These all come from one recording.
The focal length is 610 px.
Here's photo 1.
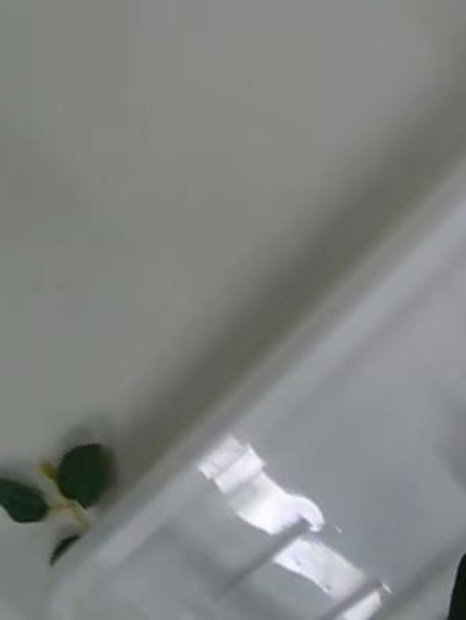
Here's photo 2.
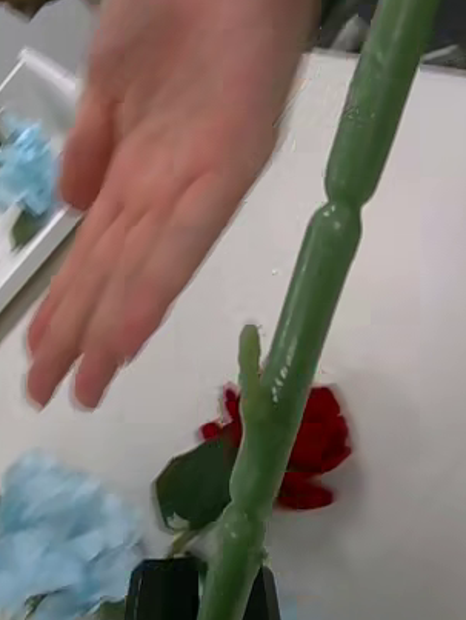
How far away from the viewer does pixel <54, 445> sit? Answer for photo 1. 31.2 centimeters
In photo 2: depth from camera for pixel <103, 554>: 39.4 centimeters
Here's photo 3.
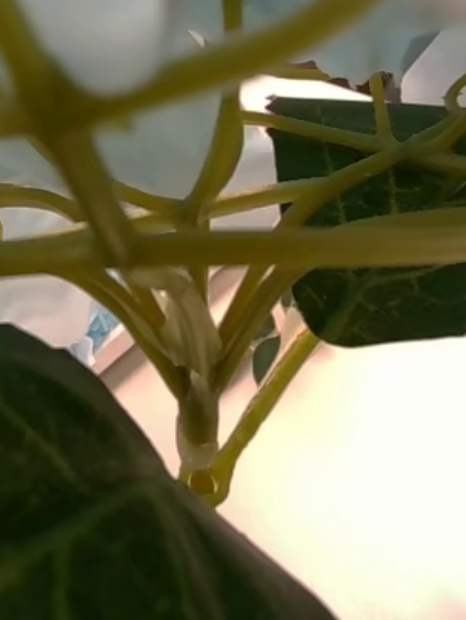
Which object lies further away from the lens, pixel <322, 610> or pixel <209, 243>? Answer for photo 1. pixel <322, 610>
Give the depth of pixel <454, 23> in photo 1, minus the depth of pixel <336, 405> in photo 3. -24.0 centimeters
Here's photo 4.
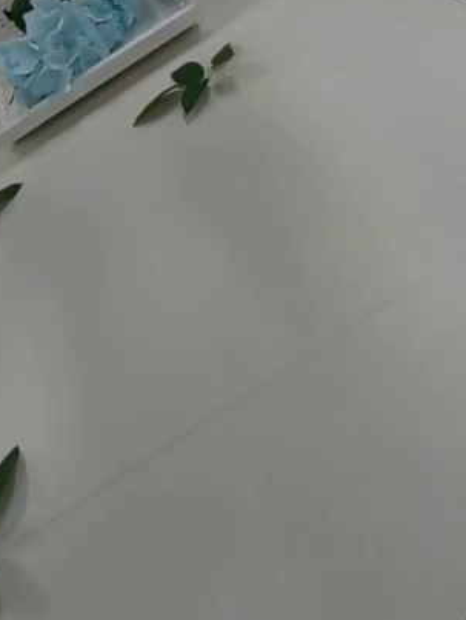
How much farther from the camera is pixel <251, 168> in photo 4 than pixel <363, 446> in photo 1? 31.6 centimeters
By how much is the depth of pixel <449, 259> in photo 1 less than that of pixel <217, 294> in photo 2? 28.5 centimeters
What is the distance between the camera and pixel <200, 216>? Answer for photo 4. 58.1 centimeters
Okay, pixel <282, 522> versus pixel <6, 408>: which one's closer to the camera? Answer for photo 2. pixel <282, 522>
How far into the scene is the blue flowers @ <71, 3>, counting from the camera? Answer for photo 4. 71.9 centimeters
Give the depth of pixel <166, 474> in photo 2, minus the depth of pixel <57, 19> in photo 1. 11.7 centimeters
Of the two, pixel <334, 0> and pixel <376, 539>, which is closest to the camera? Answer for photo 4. pixel <376, 539>
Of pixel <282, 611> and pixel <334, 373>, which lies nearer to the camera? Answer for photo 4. pixel <282, 611>
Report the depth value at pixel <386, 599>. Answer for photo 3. 36.4 centimeters
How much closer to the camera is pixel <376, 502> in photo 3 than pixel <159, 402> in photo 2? 10.2 centimeters
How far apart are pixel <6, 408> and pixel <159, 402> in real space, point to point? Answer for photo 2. 22.5 centimeters
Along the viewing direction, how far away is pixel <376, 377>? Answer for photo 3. 45.0 centimeters
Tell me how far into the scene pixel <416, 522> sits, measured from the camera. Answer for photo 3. 37.8 centimeters
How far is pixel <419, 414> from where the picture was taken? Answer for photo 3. 41.5 centimeters
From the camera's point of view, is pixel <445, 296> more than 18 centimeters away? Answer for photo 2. yep
